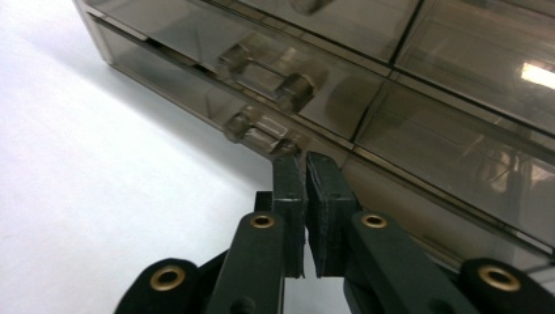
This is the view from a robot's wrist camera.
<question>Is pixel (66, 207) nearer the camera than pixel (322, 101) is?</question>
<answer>No</answer>
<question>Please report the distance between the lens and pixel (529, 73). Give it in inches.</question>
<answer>Roughly 2.4 inches</answer>
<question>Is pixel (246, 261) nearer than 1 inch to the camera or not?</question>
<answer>No</answer>
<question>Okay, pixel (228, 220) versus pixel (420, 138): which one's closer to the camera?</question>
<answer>Pixel (420, 138)</answer>
